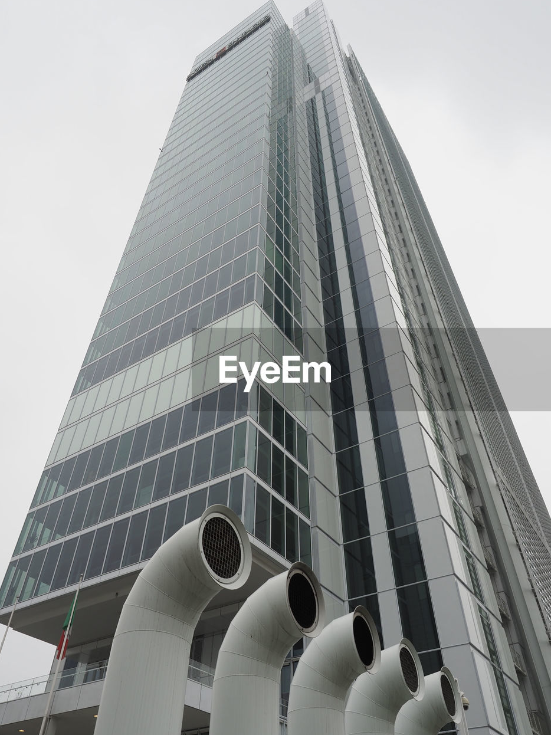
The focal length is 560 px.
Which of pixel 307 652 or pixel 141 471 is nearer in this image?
pixel 307 652

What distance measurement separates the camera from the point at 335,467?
3179cm

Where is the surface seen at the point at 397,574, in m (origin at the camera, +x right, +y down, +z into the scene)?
(5.66, 9.60, 25.88)

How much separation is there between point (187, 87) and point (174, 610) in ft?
245

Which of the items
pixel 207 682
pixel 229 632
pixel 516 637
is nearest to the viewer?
pixel 229 632

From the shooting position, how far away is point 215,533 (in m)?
11.7

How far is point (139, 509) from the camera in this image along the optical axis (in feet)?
84.7

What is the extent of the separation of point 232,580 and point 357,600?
54.4 ft

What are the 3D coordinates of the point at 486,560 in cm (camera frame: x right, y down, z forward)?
(1286, 1171, 3387)

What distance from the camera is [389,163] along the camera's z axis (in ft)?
244

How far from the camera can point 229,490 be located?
77.7 ft

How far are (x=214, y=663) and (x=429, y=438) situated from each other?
15623 millimetres

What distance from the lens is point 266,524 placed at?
2378cm

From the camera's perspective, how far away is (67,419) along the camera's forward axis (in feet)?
116

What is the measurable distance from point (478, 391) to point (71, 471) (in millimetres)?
60956

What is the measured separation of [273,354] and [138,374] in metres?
8.68

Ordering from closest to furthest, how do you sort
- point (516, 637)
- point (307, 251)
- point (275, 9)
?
point (516, 637) < point (307, 251) < point (275, 9)

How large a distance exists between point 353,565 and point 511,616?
42.4ft

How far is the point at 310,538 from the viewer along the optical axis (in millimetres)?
26658

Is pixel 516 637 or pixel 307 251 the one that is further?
pixel 307 251

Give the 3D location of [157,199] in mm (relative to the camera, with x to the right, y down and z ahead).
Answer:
(-10807, -15385, 51073)

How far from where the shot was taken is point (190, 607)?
458 inches

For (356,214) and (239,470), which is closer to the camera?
(239,470)
